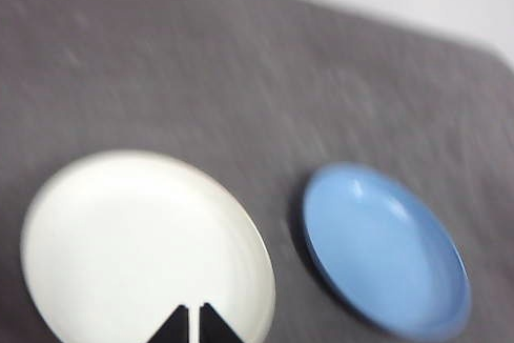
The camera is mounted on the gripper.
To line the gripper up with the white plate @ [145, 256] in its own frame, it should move 42 millimetres to the left and 107 millimetres down.
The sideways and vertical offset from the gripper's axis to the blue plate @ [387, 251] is 205 millimetres to the right and 157 millimetres down.
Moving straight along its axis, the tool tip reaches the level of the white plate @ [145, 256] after 247 millimetres.
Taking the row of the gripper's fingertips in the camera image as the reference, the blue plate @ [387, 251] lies above it.
